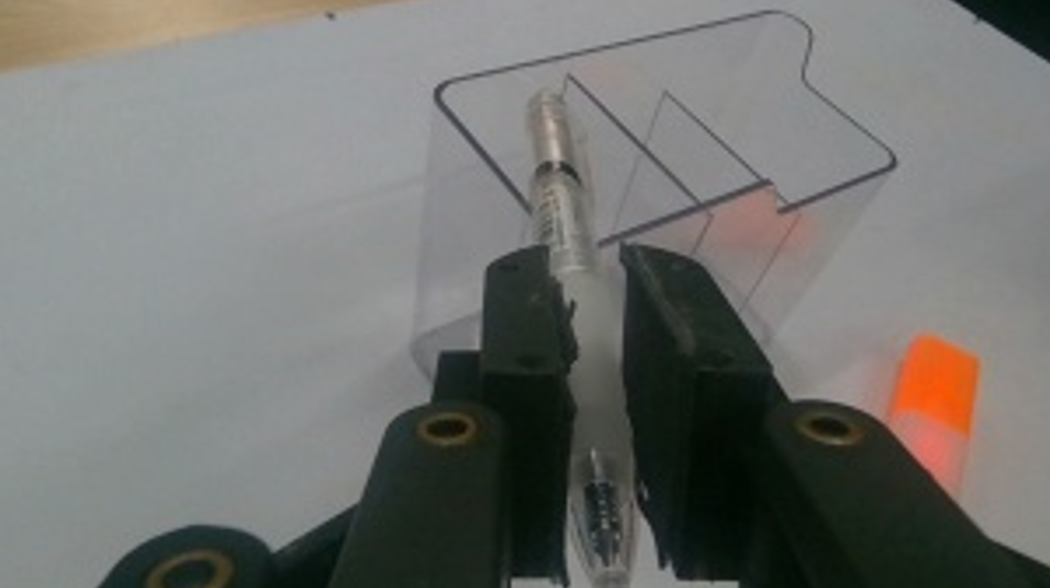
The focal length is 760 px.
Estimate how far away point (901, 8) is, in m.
0.490
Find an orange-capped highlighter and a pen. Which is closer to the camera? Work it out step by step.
Orange-capped highlighter: pixel (929, 414), depth ≈ 25.3 cm
Pen: pixel (600, 463), depth ≈ 8.9 cm
Compare the depths: 8.9 < 25.3
Closer to the camera: pen
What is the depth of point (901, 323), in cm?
30.2
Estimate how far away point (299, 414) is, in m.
0.234
